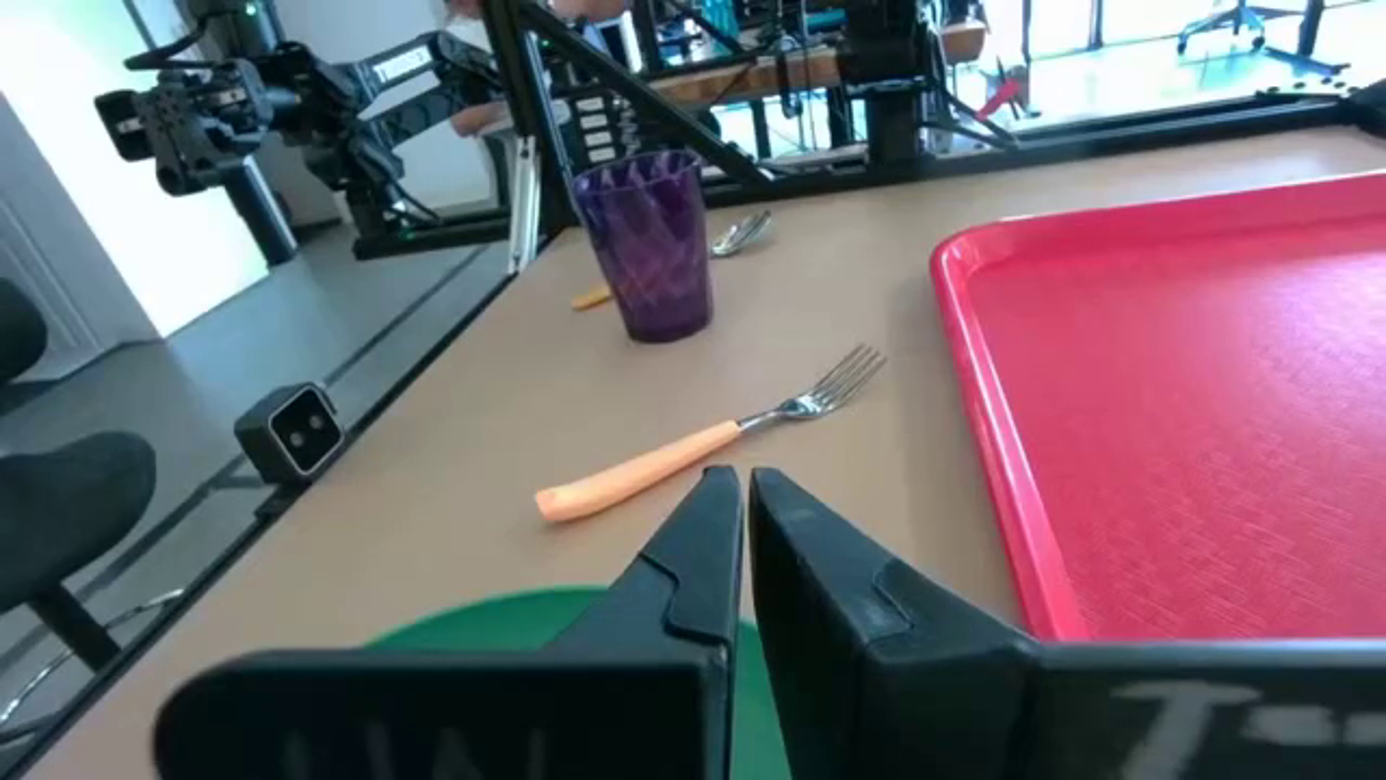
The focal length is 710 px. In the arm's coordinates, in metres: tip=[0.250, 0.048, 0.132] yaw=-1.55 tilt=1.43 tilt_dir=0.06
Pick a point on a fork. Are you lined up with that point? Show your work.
Fork: pixel (704, 443)
Where the gripper would land, going straight down: below the picture
Error right in the picture ≈ -0.032 m
Error up in the picture ≈ 0.224 m
Picture right, in the arm's axes = (cos(yaw), sin(yaw)) = (cos(-1.55), sin(-1.55)) = (0.021, -1.000)
Picture up, in the arm's axes = (-sin(yaw), cos(yaw)) = (1.000, 0.021)
Move = error right · picture right + error up · picture up = -0.032 · (0.021, -1.000) + 0.224 · (1.000, 0.021) = (0.223, 0.037) m
New position = tip + move = (0.250, 0.048) + (0.223, 0.037) = (0.473, 0.085) m
Length of the move = √(0.223² + 0.037²) = 0.226 m
Lined up (within 0.02 m)? 0.226 ≥ 0.02, so no
